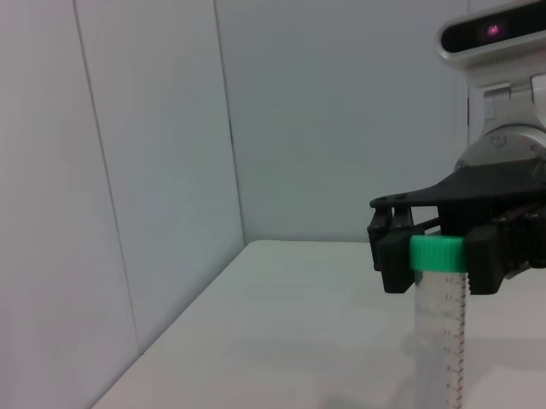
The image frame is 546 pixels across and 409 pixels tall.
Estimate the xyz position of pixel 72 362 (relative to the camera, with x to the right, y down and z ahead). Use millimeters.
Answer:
(-185, 149, 499)

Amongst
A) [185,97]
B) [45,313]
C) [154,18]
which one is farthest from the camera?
[185,97]

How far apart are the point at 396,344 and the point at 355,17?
48.6 centimetres

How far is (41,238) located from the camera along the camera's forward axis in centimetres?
45.9

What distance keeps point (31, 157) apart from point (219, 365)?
295 mm

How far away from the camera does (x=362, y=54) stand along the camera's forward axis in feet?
2.644

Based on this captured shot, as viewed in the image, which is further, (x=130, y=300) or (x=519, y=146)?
(x=130, y=300)

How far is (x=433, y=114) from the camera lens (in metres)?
0.809

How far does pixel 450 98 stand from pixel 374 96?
0.113 m

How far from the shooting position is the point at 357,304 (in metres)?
0.690

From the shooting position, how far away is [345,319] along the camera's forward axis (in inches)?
25.78

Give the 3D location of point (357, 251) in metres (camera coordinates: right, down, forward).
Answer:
(0.151, 0.075, 0.866)

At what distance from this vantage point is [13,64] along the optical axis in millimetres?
429

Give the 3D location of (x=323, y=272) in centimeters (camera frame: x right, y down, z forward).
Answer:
(8.7, 10.1, 80.0)

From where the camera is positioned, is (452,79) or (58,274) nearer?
(58,274)

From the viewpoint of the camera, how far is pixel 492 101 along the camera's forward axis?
1.125ft

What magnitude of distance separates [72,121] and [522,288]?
592 mm

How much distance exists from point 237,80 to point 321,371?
20.02 inches

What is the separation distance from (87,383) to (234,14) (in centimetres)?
59.0

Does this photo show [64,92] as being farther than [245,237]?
No

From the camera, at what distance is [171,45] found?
0.690m

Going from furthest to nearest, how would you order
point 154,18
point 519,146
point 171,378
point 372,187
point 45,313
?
point 372,187, point 154,18, point 171,378, point 45,313, point 519,146

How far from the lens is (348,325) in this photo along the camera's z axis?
25.11 inches
